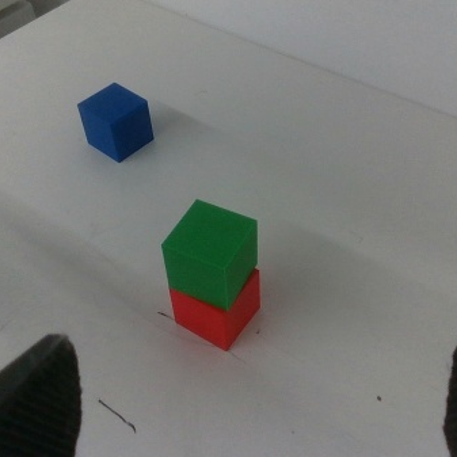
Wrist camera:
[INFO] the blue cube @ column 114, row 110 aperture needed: 2.8 inches
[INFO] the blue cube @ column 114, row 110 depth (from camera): 23.4 inches
